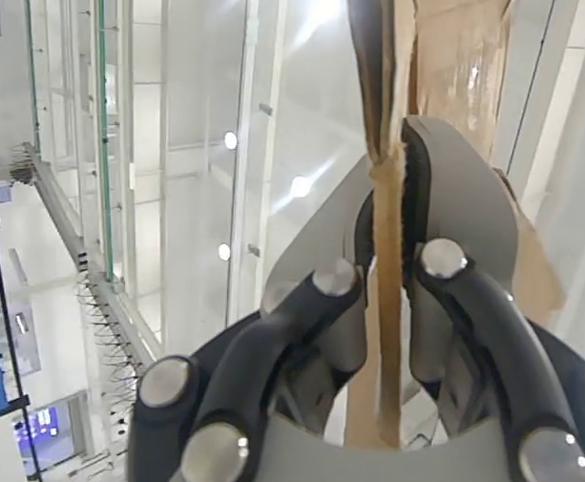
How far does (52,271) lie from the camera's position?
22.220 ft

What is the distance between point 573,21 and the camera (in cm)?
296.0

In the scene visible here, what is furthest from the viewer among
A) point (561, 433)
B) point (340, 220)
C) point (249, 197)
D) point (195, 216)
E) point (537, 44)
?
point (195, 216)

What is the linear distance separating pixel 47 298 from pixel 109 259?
0.835 metres

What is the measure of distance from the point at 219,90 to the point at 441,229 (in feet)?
18.732

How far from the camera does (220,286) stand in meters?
6.414

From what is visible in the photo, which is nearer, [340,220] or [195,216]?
[340,220]

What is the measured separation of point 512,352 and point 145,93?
6.407m

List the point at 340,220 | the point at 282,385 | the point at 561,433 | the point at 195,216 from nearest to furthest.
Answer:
the point at 561,433 → the point at 282,385 → the point at 340,220 → the point at 195,216

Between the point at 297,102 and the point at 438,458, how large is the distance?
536.0 cm

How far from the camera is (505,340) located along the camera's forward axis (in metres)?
0.072

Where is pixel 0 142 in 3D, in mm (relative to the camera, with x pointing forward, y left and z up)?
(6355, 3724, 1271)

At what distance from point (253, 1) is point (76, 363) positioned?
17.490ft

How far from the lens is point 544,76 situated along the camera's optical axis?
328.1cm

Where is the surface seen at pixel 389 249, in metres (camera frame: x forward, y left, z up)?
(0.098, -0.022, -0.002)

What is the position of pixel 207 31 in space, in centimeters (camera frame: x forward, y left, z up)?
(516.3, 95.5, 240.1)

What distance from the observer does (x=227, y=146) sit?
570.7 cm

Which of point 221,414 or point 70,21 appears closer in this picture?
point 221,414

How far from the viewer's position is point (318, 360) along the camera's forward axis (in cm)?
8.8

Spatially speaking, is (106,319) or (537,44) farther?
(106,319)

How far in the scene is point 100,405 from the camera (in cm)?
695.3

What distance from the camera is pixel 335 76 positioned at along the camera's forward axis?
4.807 metres

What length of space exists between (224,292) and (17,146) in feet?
11.103
